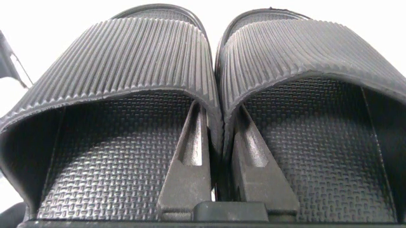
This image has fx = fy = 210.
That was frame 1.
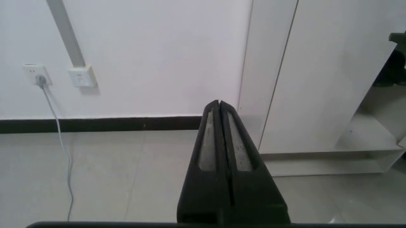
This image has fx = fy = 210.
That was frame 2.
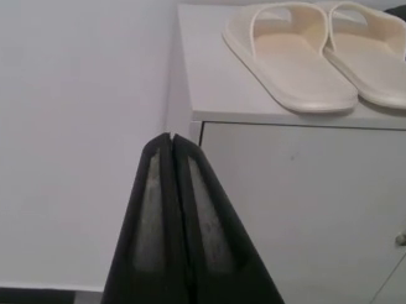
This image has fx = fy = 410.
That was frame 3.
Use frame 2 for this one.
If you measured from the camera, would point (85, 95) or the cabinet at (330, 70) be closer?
The cabinet at (330, 70)
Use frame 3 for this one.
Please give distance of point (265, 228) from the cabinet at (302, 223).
0.033 m
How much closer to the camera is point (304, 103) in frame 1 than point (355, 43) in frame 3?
0.257 m
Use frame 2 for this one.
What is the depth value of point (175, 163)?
0.683 m
